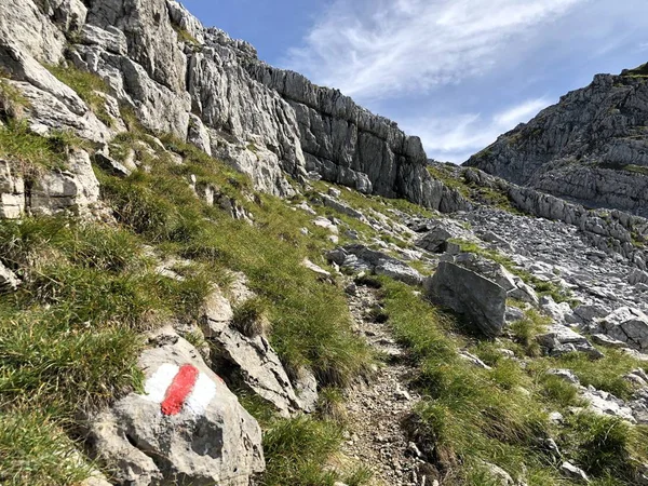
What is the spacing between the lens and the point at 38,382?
346 cm

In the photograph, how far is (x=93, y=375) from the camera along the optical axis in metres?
3.68

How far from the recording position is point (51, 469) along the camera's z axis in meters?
2.87

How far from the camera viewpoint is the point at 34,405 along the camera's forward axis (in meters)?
3.29

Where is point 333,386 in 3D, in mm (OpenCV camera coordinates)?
(187, 2914, 7086)

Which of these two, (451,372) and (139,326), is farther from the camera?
(451,372)

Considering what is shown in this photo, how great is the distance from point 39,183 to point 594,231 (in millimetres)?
62860

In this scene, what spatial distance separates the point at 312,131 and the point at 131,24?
31.3m

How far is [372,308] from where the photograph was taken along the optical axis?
11648mm

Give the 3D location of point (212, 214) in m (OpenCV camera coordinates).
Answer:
(-3.69, -0.95, 11.50)

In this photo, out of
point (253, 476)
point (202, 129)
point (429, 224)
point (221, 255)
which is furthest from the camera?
point (429, 224)

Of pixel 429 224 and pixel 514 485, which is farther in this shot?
pixel 429 224

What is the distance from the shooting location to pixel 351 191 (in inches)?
1799

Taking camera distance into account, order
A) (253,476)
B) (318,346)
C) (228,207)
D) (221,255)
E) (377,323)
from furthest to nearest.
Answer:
(228,207), (377,323), (221,255), (318,346), (253,476)

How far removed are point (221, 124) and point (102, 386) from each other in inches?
1057

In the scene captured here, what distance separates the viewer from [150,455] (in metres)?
3.54

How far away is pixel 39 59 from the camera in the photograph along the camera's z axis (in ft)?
42.4

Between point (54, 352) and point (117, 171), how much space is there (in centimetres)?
668

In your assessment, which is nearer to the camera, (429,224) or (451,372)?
(451,372)

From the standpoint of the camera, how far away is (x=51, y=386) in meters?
3.46

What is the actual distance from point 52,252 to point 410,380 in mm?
7266

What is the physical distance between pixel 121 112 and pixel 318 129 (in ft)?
124

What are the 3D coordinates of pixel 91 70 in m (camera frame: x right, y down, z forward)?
(-10.54, -7.80, 15.76)
